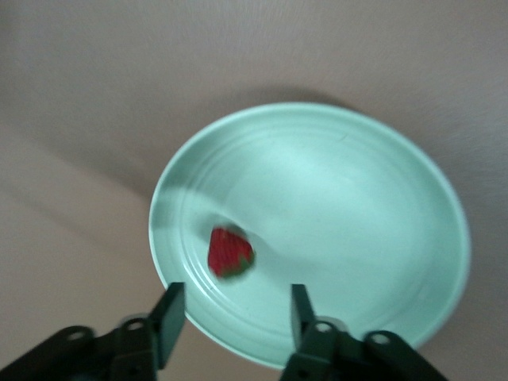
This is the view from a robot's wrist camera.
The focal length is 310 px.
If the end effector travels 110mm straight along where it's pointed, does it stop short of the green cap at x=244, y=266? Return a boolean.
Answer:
false
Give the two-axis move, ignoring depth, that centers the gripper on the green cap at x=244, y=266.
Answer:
right by 2mm, up by 8mm
